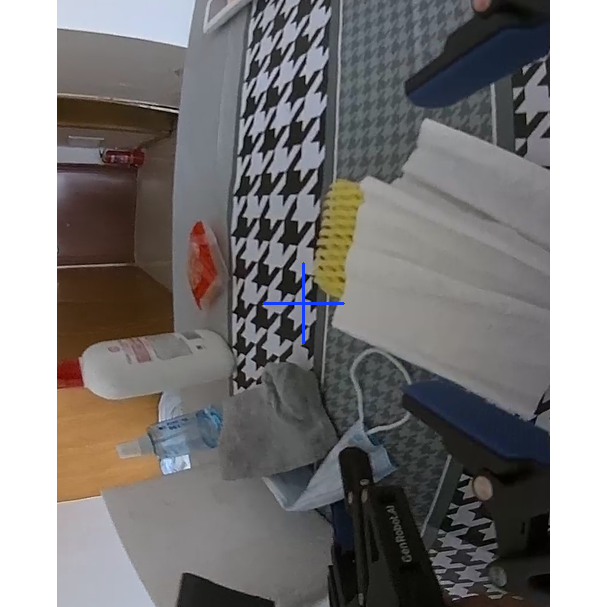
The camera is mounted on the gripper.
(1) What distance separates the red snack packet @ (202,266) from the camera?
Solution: 323 mm.
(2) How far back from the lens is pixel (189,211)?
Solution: 395 mm.
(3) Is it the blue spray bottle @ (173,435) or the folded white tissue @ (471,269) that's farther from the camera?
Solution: The blue spray bottle.
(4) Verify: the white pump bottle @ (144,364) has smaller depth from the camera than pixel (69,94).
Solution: Yes.
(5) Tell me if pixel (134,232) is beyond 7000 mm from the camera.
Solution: No.
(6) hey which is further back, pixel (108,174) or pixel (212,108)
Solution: Pixel (108,174).
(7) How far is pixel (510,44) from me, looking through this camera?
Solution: 56 mm.
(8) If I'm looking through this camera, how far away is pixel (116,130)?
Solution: 2212 mm.
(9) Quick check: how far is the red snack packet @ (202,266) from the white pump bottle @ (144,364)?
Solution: 107 mm.
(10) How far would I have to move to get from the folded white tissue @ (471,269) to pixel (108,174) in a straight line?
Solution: 3814 mm.
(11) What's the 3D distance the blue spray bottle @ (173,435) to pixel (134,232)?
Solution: 3607 mm.
